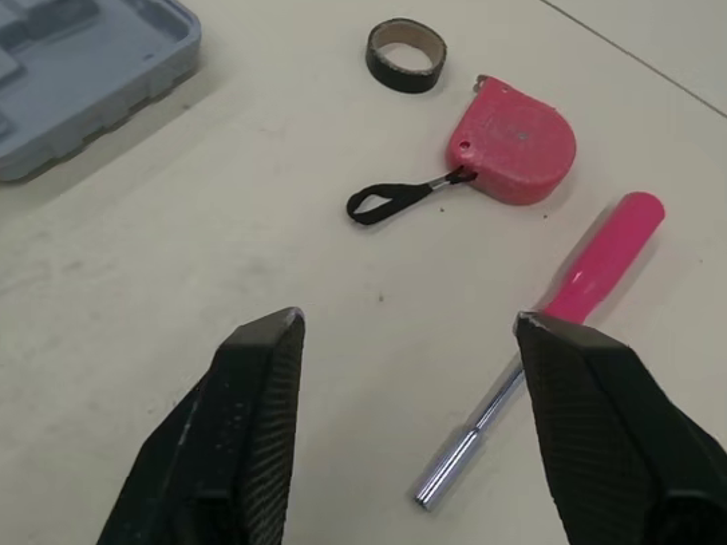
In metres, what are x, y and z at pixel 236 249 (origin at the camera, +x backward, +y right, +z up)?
(-0.221, -0.054, 0.009)

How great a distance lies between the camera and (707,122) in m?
0.310

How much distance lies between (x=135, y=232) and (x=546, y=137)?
0.645 ft

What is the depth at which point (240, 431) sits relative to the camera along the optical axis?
63mm

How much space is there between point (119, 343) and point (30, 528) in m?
0.065

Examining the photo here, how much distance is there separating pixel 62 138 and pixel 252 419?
0.201 m

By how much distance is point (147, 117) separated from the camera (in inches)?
9.51

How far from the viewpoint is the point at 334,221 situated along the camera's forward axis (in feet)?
0.774

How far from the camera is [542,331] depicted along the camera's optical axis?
9.2 cm

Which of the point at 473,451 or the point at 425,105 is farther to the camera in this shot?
the point at 425,105

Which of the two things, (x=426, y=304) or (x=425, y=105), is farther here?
(x=425, y=105)

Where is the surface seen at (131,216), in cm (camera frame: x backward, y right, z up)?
(-21.9, -9.7, 2.3)

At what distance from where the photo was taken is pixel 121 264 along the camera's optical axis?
0.687 ft

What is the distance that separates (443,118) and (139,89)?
0.484 ft

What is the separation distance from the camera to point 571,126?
0.949 feet

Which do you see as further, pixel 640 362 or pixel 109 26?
pixel 109 26

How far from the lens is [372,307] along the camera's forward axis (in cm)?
22.0

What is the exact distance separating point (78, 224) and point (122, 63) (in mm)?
85

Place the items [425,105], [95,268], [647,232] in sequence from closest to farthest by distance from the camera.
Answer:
[95,268] → [647,232] → [425,105]

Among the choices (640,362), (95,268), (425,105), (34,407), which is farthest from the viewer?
(425,105)

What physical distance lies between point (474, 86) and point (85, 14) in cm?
19.7

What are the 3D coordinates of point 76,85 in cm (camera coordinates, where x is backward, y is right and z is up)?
(-23.8, -12.9, 8.5)

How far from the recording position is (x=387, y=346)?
21.4 cm
